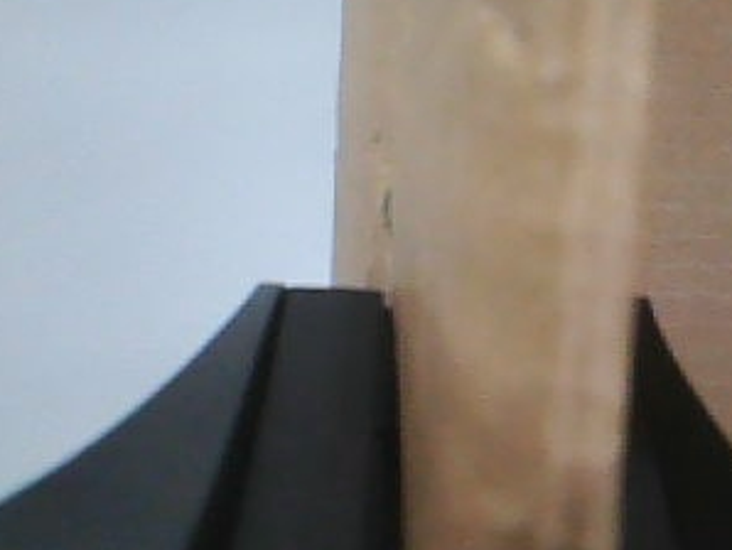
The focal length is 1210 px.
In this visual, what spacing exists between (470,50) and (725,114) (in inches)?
10.36

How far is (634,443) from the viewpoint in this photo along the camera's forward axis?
87 millimetres

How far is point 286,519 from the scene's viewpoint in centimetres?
8.0

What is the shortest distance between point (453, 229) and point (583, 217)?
0.060 ft

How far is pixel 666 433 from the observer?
0.292ft

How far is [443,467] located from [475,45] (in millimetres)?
27

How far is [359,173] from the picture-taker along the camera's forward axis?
0.507 ft

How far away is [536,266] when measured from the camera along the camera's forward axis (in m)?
0.07

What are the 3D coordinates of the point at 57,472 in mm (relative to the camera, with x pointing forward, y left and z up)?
(83, 20, -13)

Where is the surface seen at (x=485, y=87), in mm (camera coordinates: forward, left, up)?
(70, -7, 11)

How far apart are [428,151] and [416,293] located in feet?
0.04

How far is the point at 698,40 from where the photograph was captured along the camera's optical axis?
1.038ft

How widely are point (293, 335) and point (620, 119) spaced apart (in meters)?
0.05

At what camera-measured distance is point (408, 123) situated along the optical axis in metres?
0.10

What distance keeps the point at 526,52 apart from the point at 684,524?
0.03 m

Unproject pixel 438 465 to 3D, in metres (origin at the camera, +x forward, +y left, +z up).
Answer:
(0.080, -0.005, -0.012)

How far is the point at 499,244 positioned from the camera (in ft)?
0.23

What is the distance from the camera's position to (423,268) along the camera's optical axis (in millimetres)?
92
